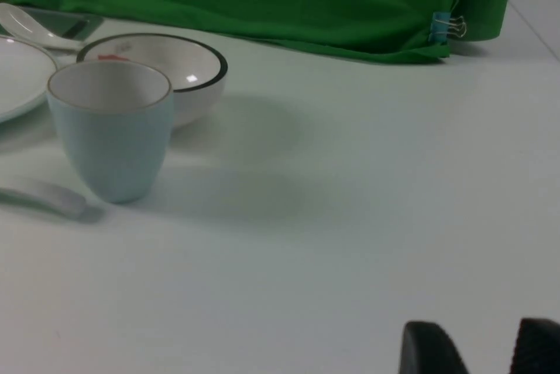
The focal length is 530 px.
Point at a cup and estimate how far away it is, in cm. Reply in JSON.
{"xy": [109, 135], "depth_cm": 30.7}
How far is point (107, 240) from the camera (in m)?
0.319
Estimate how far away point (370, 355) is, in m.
0.282
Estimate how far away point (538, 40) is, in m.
0.730
